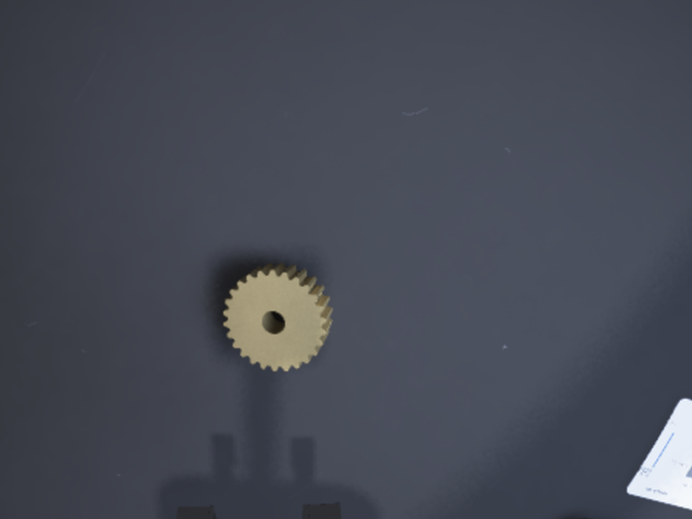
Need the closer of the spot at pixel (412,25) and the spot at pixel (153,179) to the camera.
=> the spot at pixel (412,25)
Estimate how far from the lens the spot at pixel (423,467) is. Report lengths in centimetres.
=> approximately 21.0 cm
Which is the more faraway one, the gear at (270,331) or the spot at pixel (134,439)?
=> the spot at pixel (134,439)
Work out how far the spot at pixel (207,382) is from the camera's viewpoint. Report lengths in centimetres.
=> approximately 21.6 cm
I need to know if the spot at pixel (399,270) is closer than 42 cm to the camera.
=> yes
